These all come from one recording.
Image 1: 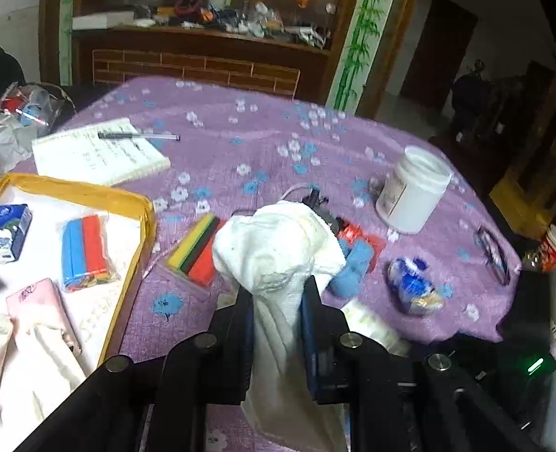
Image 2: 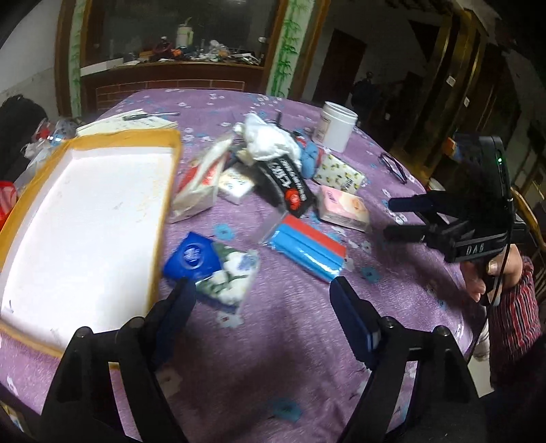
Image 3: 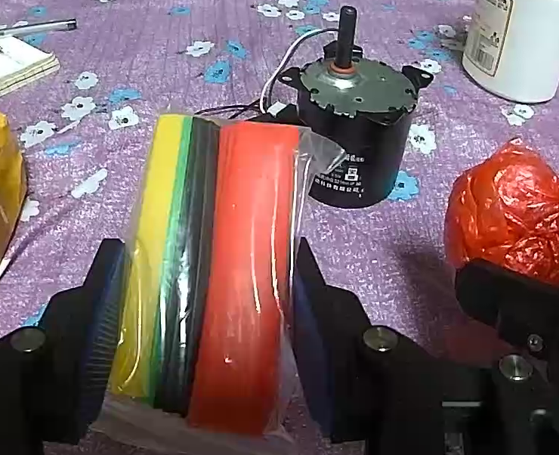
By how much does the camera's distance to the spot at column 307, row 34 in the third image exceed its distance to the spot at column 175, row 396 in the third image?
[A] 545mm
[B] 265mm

B

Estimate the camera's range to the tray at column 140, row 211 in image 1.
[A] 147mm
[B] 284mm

B

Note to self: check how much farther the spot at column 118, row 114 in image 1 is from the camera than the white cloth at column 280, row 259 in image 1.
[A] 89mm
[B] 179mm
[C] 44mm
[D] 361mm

D

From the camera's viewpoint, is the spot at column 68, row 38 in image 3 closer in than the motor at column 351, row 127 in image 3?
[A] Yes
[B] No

B

